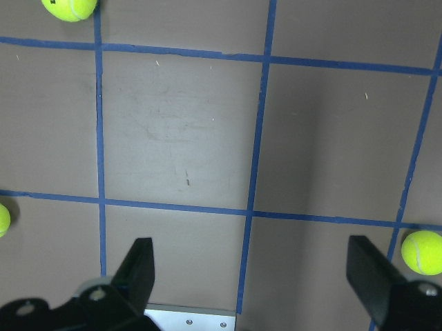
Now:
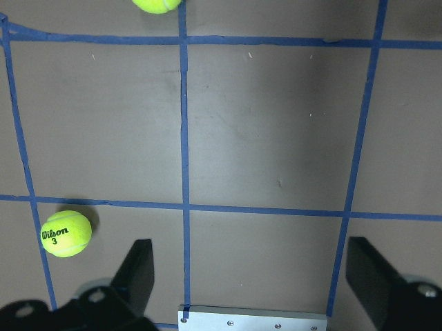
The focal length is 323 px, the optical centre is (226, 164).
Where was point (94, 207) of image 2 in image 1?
[15, 198]
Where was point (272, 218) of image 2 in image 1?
[182, 214]
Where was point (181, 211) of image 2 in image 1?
[97, 205]
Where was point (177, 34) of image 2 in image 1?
[93, 41]
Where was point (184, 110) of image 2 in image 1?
[99, 110]
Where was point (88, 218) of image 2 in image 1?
[7, 209]
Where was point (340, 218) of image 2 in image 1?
[244, 217]
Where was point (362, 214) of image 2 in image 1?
[264, 213]
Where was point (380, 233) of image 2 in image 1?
[281, 232]
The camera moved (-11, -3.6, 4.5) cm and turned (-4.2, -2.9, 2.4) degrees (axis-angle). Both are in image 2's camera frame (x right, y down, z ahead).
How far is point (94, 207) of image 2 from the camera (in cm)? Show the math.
In image 1: (15, 198)
Lens distortion: small
With the camera's turn undone = (15, 198) rotated by (4.2, 2.9, -2.4) degrees = (40, 182)
Disparity in x = 40 - 94 = -54 px
Pixels from centre = 40 - 226 = -186 px
Depth = (focal length * move right - pixels from centre * move ahead) / disparity = (323 * (-11) - (-186) * 4.5) / (-54) = (-3553 - (-837)) / (-54) = -2716 / (-54) = 50.3 cm
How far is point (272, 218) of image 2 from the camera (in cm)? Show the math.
In image 1: (182, 214)
Lens distortion: small
With the camera's turn undone = (182, 214) rotated by (4.2, 2.9, -2.4) degrees = (200, 191)
Disparity in x = 200 - 272 = -72 px
Pixels from centre = 200 - 226 = -26 px
Depth = (focal length * move right - pixels from centre * move ahead) / disparity = (323 * (-11) - (-26) * 4.5) / (-72) = (-3553 - (-117)) / (-72) = -3436 / (-72) = 47.7 cm
